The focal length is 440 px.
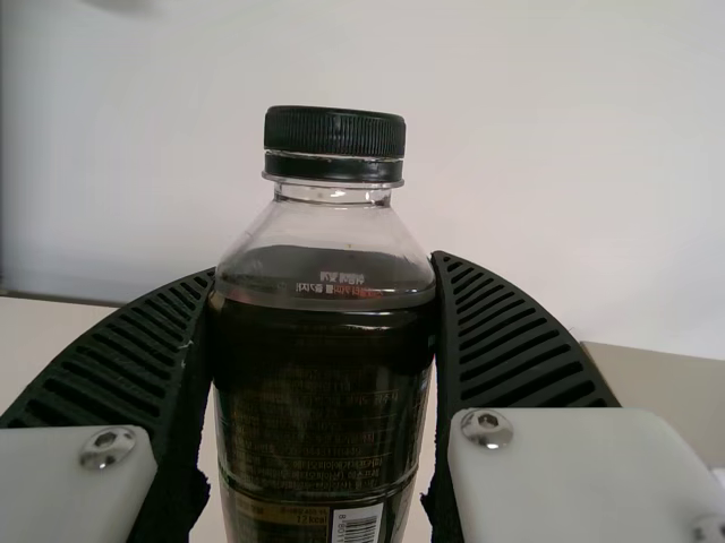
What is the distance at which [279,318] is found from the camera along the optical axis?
3.69 inches

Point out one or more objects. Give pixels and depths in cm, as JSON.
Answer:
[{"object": "dark bottle", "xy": [323, 396], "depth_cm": 9.7}]

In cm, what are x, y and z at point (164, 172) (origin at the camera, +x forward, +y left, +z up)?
(45.6, 20.5, 9.6)

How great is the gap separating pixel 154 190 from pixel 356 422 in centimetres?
44.4

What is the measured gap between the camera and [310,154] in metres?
0.101

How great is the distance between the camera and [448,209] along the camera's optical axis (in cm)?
59.1

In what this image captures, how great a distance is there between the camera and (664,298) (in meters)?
0.858

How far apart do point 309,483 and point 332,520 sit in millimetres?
12

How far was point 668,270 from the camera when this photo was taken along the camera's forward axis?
78.5cm

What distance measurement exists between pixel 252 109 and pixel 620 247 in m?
0.604

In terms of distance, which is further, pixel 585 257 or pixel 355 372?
pixel 585 257

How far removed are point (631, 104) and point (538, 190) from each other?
0.143 m

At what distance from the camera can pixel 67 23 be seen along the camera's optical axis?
0.346 m

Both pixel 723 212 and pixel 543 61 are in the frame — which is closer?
pixel 543 61

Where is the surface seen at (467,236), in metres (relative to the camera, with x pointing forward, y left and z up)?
(0.635, -0.151, 0.040)

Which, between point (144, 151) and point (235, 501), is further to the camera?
point (144, 151)

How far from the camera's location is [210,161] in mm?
459

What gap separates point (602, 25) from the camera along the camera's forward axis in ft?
1.438
